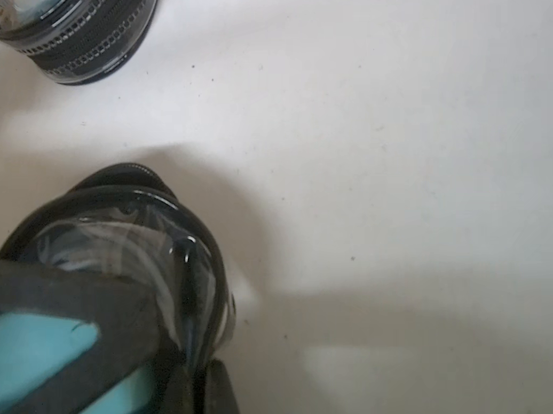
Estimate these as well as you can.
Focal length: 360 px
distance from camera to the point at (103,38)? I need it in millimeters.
136 millimeters from the camera.

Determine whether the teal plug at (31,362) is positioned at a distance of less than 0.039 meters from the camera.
nope

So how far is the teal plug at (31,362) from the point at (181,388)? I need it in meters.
About 0.038 meters, straight-line.

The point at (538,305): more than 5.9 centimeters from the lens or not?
yep

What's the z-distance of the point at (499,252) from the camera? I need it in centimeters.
Somewhere near 11.3 centimeters.

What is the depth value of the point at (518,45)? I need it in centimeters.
About 12.2 centimeters.

